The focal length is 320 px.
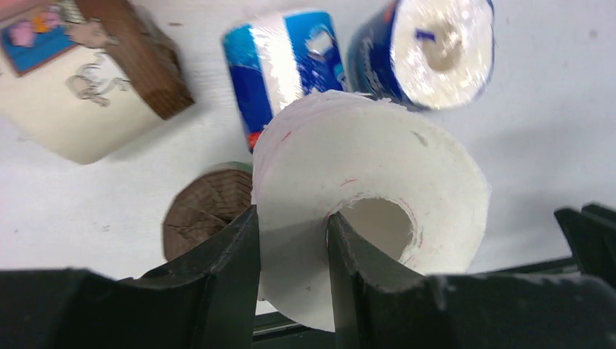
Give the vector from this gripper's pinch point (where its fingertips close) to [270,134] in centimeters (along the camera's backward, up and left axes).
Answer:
(-0.5, 3.9, 1.2)

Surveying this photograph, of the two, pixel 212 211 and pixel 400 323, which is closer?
pixel 400 323

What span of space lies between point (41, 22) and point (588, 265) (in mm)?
461

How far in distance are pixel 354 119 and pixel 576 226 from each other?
0.257 metres

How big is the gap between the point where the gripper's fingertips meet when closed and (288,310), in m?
0.046

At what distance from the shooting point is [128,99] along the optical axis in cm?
24.5

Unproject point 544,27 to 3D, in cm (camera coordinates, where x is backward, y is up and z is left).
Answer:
(-39.8, 19.3, -30.6)

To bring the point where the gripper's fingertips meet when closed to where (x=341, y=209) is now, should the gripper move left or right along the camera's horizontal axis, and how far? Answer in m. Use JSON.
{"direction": "right", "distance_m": 0.020}

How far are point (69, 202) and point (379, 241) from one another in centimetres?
34.5

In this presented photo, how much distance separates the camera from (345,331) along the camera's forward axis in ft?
0.261

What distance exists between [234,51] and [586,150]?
0.499m

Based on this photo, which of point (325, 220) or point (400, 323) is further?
point (325, 220)

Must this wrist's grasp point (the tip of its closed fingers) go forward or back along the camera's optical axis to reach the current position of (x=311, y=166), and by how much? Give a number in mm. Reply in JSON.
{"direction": "back", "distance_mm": 19}

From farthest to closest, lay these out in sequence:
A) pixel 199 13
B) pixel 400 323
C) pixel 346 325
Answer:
pixel 199 13
pixel 346 325
pixel 400 323

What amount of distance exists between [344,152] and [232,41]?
0.591 ft

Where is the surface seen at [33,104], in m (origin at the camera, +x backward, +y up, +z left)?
(-0.223, 0.053, 0.196)

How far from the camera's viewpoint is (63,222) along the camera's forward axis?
0.337 m

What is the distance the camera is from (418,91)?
10.51 inches

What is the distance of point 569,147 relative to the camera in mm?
437

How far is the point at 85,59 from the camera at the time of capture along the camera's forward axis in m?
0.225

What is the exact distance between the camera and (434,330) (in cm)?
3.3

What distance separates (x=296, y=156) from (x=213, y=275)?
0.067 metres

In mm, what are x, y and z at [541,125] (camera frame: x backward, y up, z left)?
(-423, 72, -320)

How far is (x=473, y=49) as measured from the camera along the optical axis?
0.882ft

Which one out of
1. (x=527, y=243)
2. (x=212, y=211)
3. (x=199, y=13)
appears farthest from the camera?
(x=527, y=243)

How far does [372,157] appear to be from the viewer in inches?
5.17

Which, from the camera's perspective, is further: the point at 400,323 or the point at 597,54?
the point at 597,54
